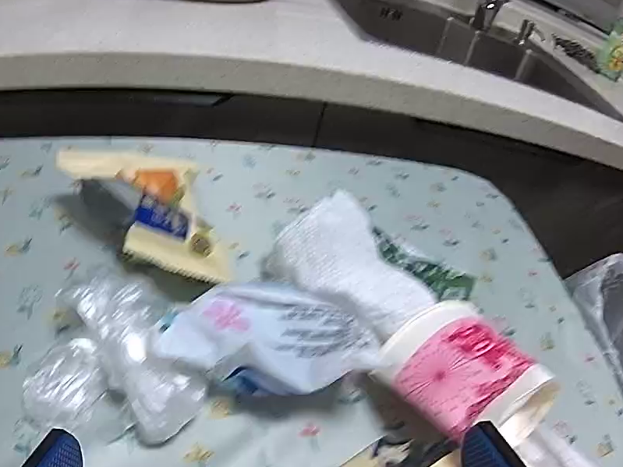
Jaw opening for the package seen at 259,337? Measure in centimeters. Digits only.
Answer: 5.9
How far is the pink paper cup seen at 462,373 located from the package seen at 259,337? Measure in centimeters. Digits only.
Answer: 10.8
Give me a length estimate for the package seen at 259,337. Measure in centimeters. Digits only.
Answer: 10.7
